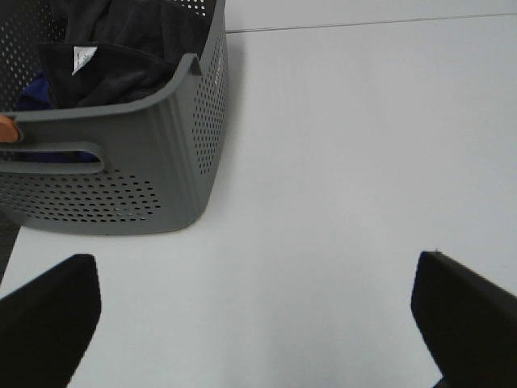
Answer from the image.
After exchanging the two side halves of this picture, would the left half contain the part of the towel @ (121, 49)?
No
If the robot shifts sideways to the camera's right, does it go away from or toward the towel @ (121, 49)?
Away from
